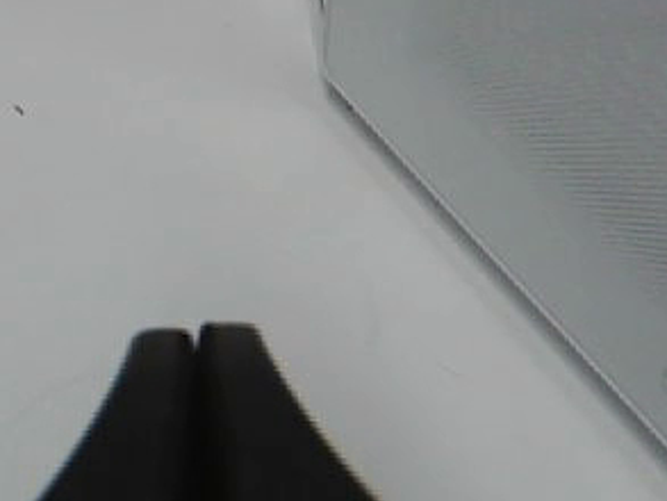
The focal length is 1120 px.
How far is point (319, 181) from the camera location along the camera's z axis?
441 mm

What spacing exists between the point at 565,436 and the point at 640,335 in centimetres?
5.0

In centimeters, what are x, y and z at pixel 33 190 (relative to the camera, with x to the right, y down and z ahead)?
(-11.7, -2.3, 42.9)

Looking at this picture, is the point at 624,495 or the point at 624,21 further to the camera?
the point at 624,495

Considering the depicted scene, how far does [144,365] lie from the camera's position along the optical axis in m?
0.110

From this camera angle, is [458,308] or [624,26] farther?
[458,308]

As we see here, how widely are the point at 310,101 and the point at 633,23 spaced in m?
0.197

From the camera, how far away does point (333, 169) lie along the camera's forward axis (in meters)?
0.446

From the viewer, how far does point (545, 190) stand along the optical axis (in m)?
0.357

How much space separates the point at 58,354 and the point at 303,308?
8.9 cm

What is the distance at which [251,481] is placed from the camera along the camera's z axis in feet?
0.289

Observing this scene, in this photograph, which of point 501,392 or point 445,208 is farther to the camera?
point 445,208

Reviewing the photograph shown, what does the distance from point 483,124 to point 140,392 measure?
0.921 ft

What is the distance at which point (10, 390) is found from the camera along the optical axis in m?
0.376

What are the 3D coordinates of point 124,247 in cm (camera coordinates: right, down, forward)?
(-7.8, -0.1, 41.6)

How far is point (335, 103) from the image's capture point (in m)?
0.467

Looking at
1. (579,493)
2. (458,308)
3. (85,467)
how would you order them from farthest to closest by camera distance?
(458,308) → (579,493) → (85,467)

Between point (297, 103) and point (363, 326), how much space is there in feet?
0.364

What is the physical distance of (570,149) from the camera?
1.100 feet

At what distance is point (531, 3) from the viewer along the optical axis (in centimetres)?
32.0

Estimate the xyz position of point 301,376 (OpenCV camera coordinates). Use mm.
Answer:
(-11, 43, 388)

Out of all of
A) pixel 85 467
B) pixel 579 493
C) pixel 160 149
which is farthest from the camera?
pixel 160 149
